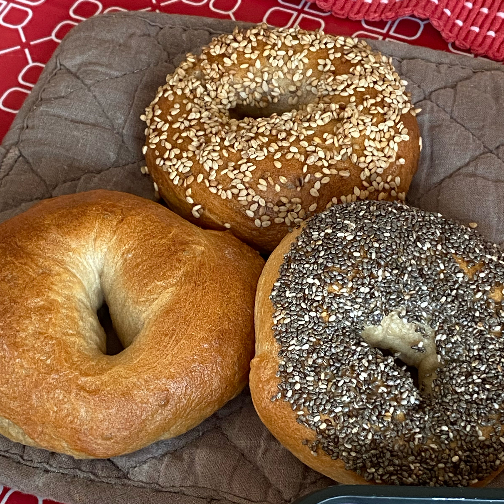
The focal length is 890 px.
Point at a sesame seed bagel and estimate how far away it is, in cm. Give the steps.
Position in the image: (278, 130)
Edge pixels: (143, 151), (417, 110)
Size in pixels = √((417 − 143)² + (151 − 110)²) = 277 px
Actual size ≈ 10.7 cm
Distance from the camera = focal length × actual size ÷ size in pixels = 890 × 10.7 ÷ 277 = 34.4 cm
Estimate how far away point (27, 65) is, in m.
0.430
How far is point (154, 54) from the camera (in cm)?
39.4
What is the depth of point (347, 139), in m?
0.334
